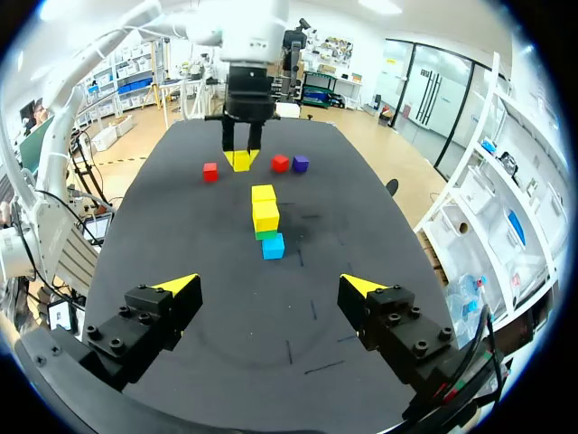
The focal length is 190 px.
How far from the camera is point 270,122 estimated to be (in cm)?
68.2

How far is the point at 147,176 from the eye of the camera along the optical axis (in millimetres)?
401

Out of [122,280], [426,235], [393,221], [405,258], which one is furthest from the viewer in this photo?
[426,235]

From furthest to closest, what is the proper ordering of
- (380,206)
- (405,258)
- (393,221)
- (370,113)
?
(370,113) → (380,206) → (393,221) → (405,258)

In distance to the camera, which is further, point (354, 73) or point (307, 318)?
point (354, 73)

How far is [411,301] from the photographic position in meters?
0.062

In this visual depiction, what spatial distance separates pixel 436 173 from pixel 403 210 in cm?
184.9

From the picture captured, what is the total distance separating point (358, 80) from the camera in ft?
11.085

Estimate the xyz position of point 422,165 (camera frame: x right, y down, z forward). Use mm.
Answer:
(2433, -740, 2444)

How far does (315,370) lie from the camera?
0.599 ft

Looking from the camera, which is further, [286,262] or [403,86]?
[403,86]

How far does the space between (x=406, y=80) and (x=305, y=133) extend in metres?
4.268

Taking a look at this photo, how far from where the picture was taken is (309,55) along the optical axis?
295.9 cm

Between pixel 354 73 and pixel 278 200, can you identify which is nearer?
pixel 278 200

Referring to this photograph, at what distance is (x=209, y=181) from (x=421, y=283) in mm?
507

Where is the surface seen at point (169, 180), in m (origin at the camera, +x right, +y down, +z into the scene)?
(-0.254, -0.071, 0.399)

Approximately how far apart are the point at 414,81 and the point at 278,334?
186.01 inches

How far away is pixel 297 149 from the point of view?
0.550 m

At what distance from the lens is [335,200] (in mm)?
413

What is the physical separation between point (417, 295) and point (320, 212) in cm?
26.8

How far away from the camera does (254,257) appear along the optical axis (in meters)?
0.297

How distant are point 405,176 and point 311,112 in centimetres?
204.1

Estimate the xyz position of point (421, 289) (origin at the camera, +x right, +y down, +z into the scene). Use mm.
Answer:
(285, 156, 271)
